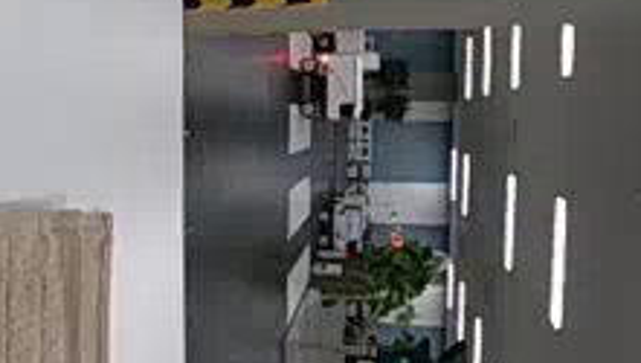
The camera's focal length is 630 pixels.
Estimate the true distance between the surface at <271, 135> and the surface at <59, 166>. Use m. Digits only. 5.36
Say how far the surface at <53, 59> is from the surface at <271, 79>. Use m. Digits only. 5.36
In the actual world, the surface at <540, 71> is how far from the surface at <288, 169> (m)? Digits only. 3.02
From where the camera sits, does the surface at <53, 59> lie nearer than the surface at <540, 71>? yes
How far does the camera sit from the surface at <59, 166> (m)? Digits only. 0.35
What's the distance to the surface at <288, 169> from the camera position (m)? Digits only. 6.77
Guess how far the surface at <271, 79> is from the lens. Use m. Digits only. 5.63
